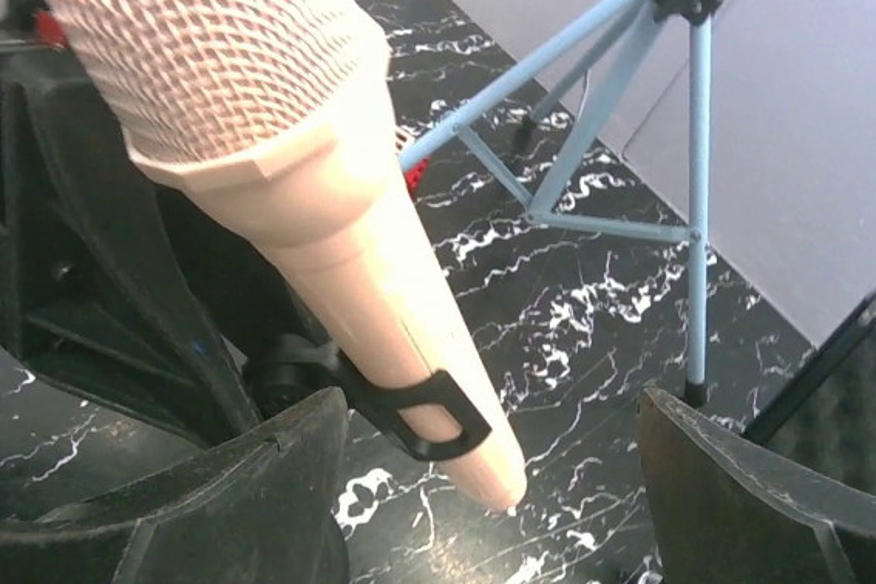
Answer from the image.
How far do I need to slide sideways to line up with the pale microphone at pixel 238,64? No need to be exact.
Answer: 4 centimeters to the left.
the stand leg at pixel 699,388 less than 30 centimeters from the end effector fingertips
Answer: No.
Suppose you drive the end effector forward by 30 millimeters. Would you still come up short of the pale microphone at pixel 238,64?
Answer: No.
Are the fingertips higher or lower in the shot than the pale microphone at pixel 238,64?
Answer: Lower.
